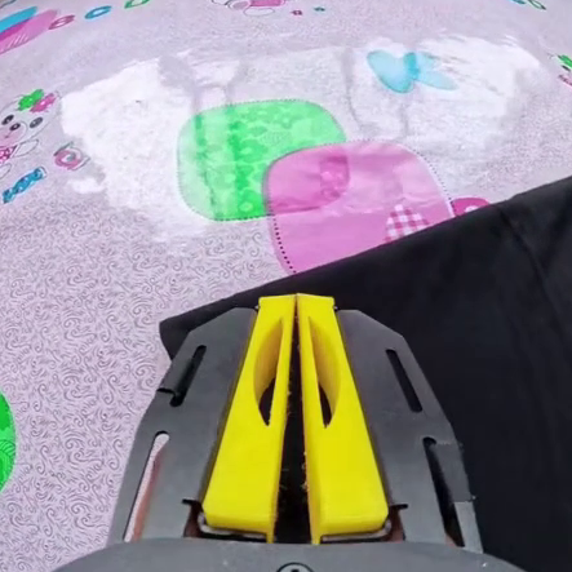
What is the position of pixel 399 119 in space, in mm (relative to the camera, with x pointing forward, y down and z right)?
(272, -137, 93)

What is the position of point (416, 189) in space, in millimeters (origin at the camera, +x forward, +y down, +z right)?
(242, -69, 92)

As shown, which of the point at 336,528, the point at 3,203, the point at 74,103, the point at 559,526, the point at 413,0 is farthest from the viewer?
the point at 413,0

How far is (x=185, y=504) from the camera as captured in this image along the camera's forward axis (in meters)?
0.060

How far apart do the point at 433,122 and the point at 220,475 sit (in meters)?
0.304

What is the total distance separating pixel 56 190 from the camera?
0.240m

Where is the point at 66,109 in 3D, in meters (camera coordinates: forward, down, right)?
(0.282, -0.168, -0.205)

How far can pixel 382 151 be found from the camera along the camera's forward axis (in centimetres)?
25.5

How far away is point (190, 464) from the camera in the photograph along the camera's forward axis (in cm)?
6.7

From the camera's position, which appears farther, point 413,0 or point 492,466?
point 413,0

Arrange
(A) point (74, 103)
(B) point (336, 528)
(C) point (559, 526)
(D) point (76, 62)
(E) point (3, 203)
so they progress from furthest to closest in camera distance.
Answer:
1. (D) point (76, 62)
2. (A) point (74, 103)
3. (E) point (3, 203)
4. (C) point (559, 526)
5. (B) point (336, 528)

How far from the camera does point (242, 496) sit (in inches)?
2.44

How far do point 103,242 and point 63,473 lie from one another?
145mm

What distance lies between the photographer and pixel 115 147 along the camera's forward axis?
25.7 centimetres

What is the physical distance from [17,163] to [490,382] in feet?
1.285

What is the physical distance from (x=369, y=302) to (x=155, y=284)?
0.411 feet

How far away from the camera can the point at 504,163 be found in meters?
0.257

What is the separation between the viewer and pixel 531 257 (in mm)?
211

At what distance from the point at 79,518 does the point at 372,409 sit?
17.8 cm

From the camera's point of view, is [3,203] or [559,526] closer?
[559,526]

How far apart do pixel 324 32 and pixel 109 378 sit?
0.376 metres

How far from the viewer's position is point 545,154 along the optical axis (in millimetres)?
265

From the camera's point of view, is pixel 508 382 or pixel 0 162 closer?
pixel 508 382
